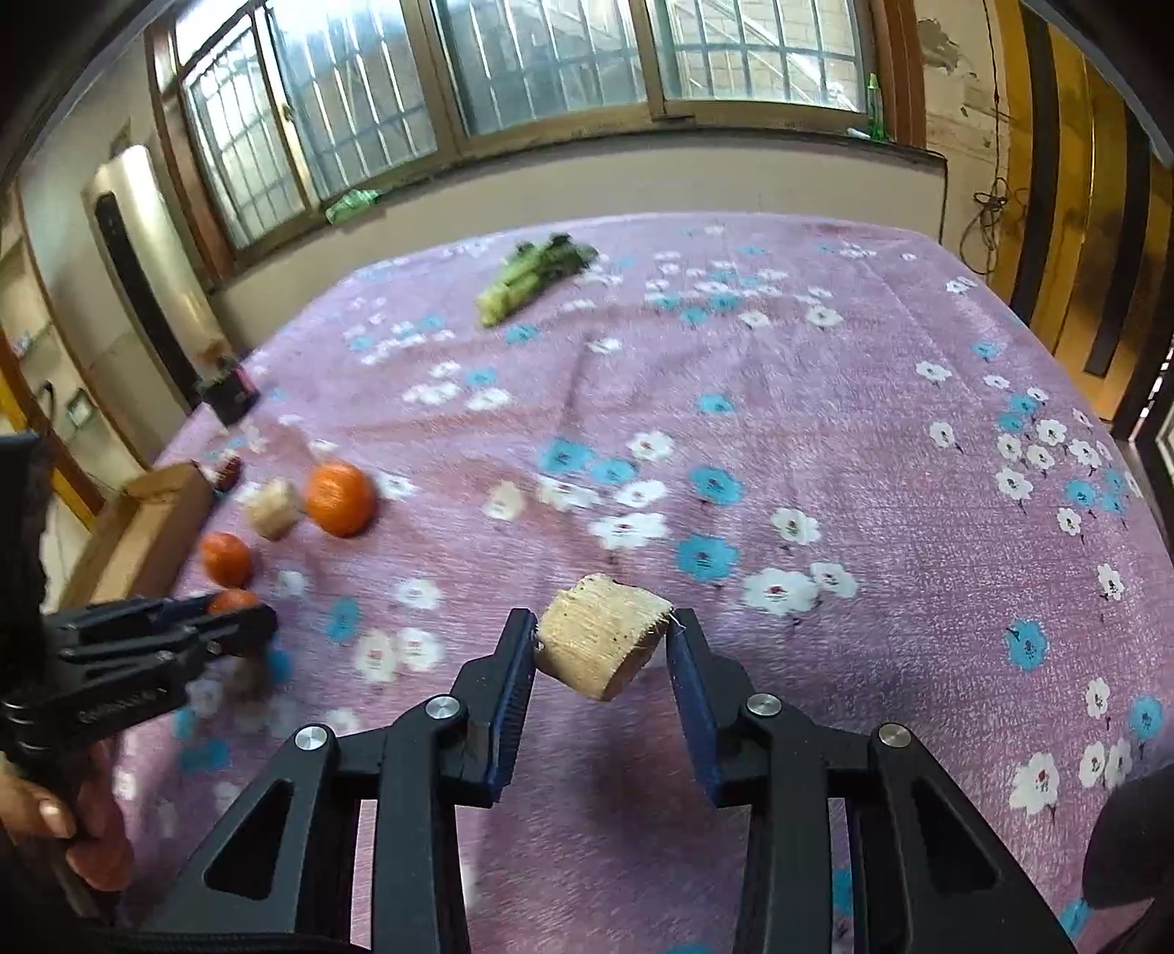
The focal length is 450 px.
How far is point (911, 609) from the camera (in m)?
0.135
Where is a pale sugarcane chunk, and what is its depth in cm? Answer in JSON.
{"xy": [601, 627], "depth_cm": 10.8}
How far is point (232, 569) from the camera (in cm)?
18.9
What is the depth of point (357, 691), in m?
0.152
